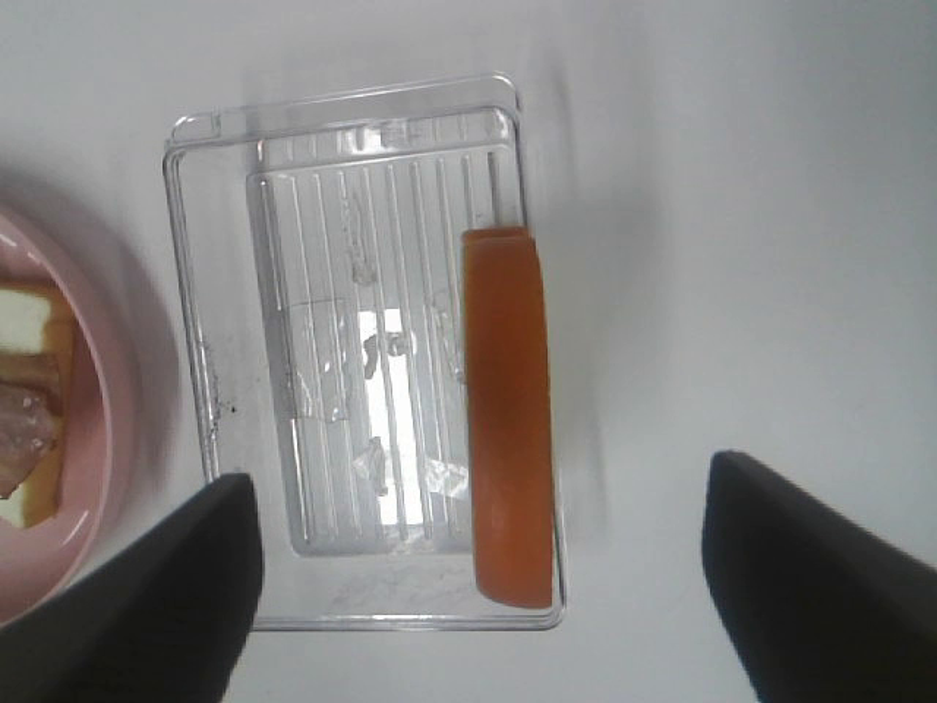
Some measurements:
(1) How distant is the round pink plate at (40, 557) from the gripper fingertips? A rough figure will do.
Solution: 31 centimetres.
